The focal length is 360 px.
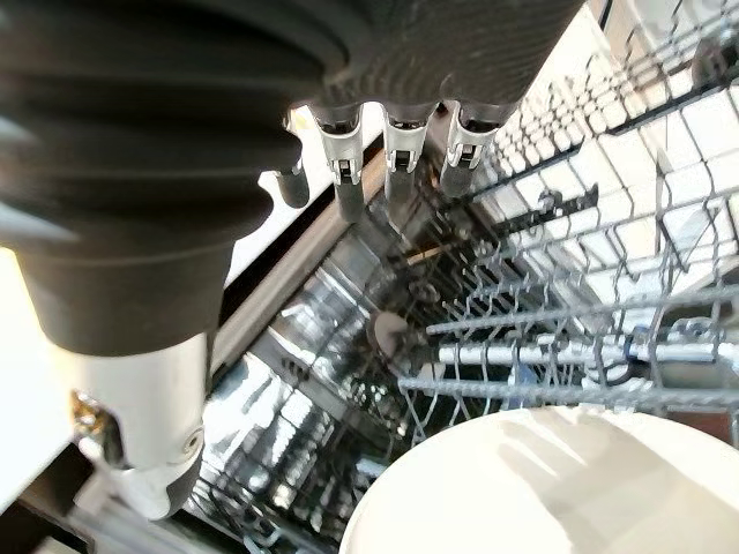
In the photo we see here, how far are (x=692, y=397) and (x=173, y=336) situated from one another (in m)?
0.253

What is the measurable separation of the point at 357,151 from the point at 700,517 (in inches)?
9.25

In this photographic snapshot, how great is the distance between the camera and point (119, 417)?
7.5cm

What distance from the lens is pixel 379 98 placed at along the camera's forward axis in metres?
0.088

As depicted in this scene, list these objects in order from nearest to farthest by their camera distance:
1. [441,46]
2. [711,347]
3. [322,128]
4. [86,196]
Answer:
1. [86,196]
2. [441,46]
3. [322,128]
4. [711,347]

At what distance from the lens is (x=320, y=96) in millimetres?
77

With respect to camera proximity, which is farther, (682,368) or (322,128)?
(682,368)

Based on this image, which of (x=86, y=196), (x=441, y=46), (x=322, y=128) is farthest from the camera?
(x=322, y=128)

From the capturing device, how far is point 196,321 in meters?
0.069

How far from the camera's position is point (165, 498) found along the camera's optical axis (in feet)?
0.345

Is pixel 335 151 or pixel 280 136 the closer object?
pixel 280 136

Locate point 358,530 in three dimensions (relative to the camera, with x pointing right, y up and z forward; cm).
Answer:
(0.4, -13.3, 20.6)

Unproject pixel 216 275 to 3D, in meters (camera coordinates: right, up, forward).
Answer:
(-0.025, 0.004, 0.067)

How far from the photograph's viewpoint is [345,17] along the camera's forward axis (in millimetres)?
58

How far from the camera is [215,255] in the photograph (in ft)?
0.202

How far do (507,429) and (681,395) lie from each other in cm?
10.1

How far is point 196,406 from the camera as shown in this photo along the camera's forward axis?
0.091 m

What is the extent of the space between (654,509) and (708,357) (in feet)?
0.409

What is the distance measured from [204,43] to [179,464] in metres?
0.097

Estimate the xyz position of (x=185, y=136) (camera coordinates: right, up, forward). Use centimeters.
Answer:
(-2.2, 2.1, 4.8)

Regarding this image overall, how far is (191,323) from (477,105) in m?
0.090

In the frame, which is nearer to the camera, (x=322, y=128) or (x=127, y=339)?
(x=127, y=339)

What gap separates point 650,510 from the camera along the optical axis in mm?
185
